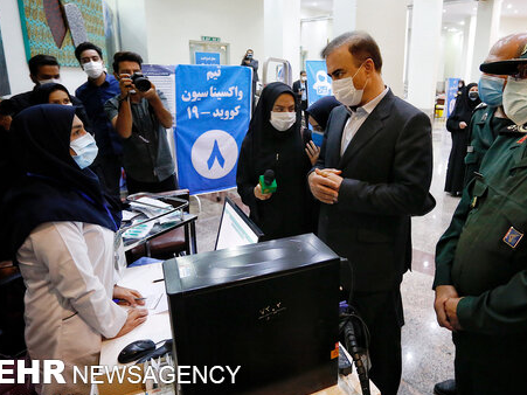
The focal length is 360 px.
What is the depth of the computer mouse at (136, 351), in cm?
104.2
